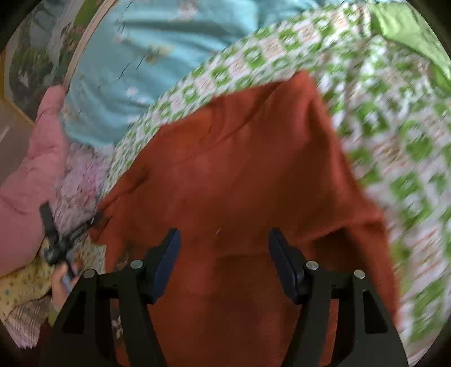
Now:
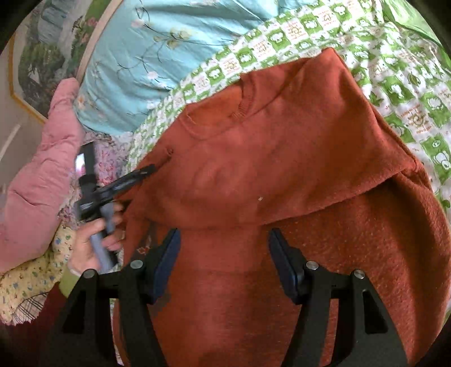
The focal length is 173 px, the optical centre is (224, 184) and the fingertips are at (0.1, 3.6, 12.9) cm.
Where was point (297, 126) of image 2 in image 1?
[261, 157]
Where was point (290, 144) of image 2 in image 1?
[251, 178]
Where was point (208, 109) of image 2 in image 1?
[180, 132]
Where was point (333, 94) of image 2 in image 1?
[298, 125]
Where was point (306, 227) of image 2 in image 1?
[253, 267]
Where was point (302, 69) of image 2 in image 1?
[272, 94]
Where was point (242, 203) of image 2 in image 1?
[205, 232]
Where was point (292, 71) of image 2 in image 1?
[261, 97]
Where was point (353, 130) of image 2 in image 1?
[313, 167]
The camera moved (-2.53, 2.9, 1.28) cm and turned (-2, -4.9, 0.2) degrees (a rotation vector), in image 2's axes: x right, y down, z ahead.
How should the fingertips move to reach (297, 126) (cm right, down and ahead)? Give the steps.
Same point in image 1: (261, 157)
Lens distortion: too large to triangulate
Depth ≈ 17.8 cm
Right of the camera ≈ 8.4 cm
Down from the camera ≈ -6.8 cm
Offset = (right, down, depth) - fingertips = (8.4, -6.8, 17.8) - (0.1, 3.6, 12.9) = (8.3, -10.4, 4.9) cm
Between the fingers? no
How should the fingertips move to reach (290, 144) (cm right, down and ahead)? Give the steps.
Same point in image 1: (251, 178)
Lens distortion: too large to triangulate
Depth ≈ 17.7 cm
Right of the camera ≈ 7.2 cm
Down from the camera ≈ -4.4 cm
Offset = (right, down, depth) - fingertips = (7.2, -4.4, 17.7) - (0.1, 3.6, 12.9) = (7.1, -8.0, 4.8) cm
Between the fingers? no
